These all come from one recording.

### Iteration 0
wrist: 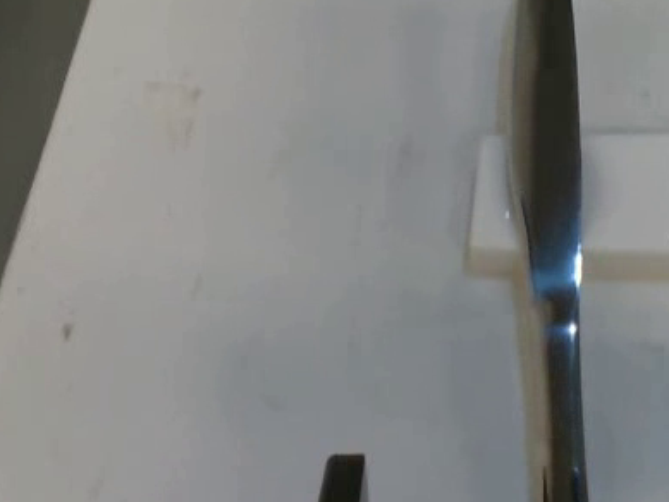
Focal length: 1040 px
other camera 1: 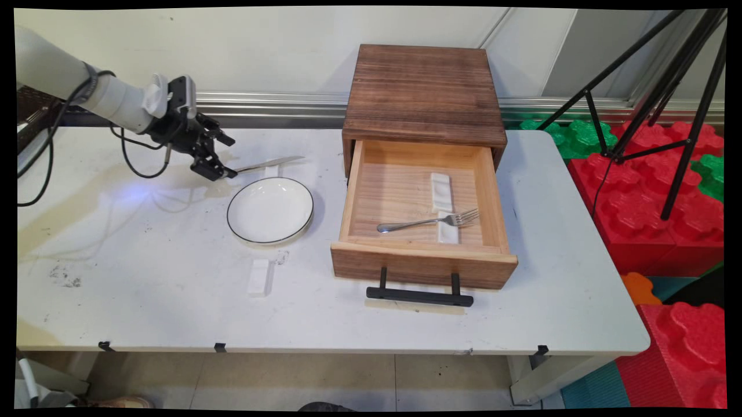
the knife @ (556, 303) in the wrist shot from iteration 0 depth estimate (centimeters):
24.3
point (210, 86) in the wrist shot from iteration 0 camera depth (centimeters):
31.6

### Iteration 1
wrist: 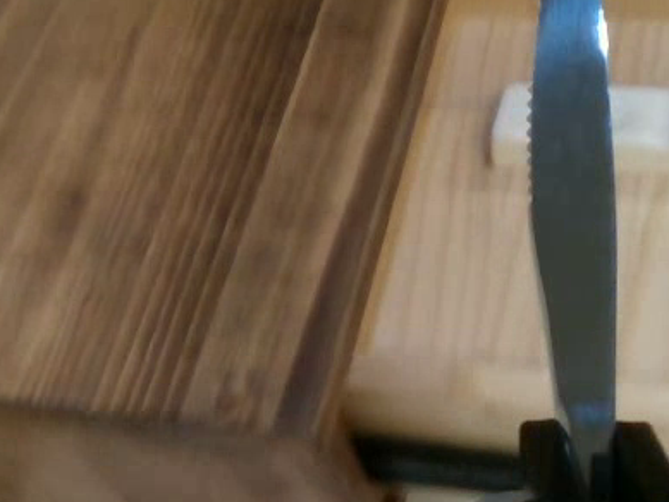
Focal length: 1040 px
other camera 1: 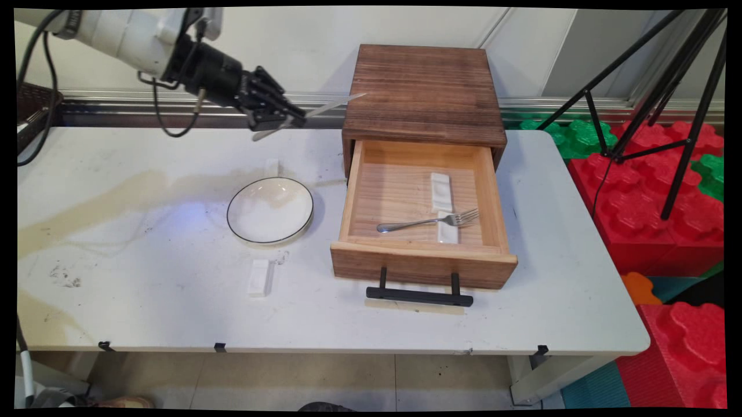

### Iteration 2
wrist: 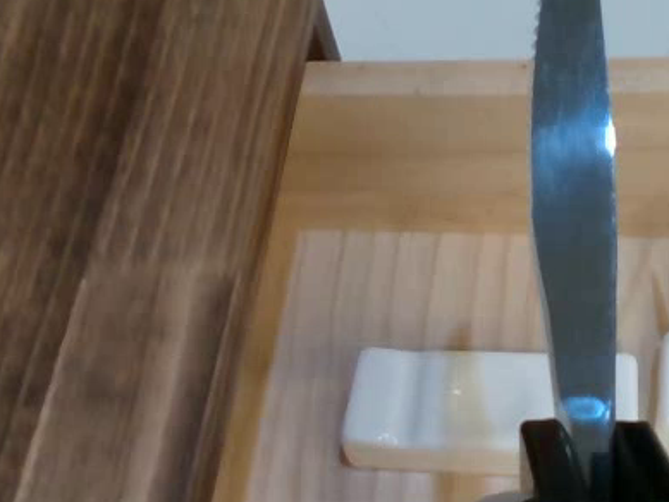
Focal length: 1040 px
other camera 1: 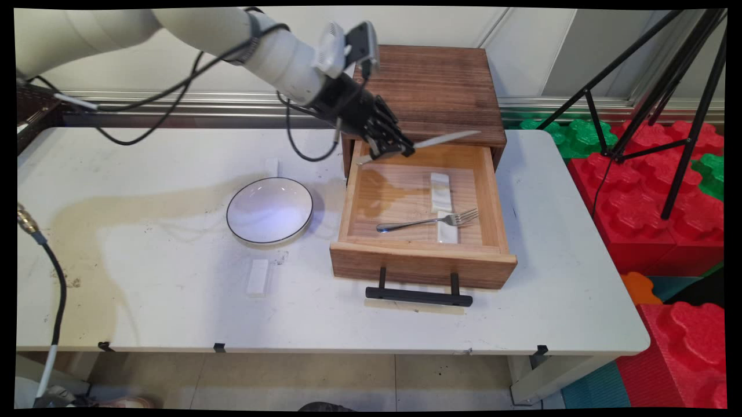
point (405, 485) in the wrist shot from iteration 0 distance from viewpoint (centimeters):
25.5
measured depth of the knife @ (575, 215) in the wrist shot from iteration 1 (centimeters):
16.6
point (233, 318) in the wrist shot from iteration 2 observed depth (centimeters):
30.6
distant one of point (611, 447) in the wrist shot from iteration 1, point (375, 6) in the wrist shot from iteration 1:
point (375, 6) in the wrist shot from iteration 1
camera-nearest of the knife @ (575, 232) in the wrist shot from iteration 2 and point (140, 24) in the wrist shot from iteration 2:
knife @ (575, 232) in the wrist shot from iteration 2
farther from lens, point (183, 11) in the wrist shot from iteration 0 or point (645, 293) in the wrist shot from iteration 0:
point (183, 11) in the wrist shot from iteration 0
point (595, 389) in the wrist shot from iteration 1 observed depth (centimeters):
16.9
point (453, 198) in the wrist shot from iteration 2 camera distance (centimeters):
41.5
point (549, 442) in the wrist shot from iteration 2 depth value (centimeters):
16.5
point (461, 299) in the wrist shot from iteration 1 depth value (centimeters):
49.2
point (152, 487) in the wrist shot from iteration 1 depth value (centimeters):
41.2
